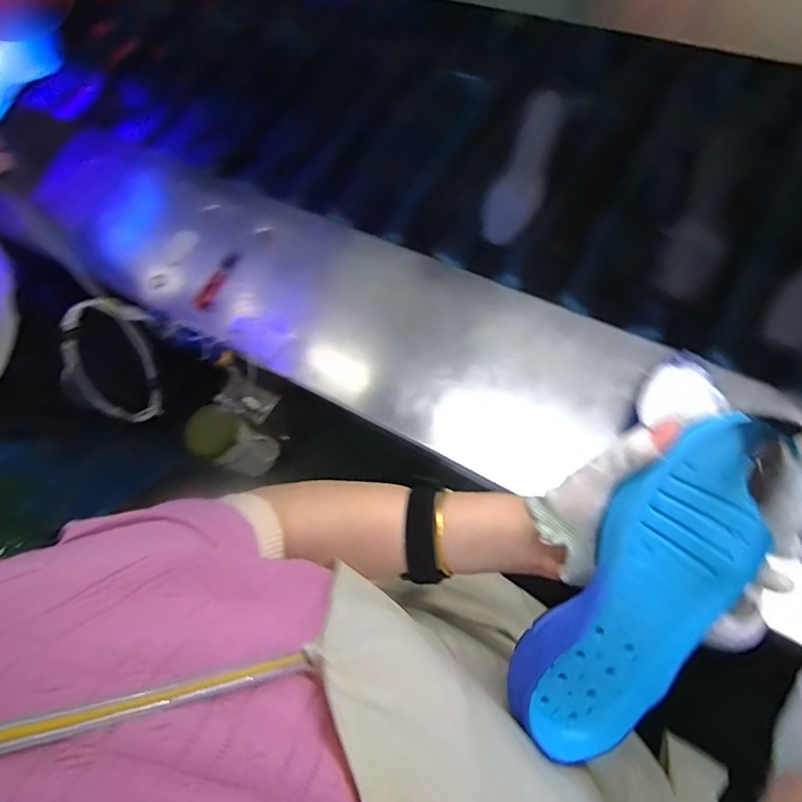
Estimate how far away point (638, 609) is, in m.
0.291
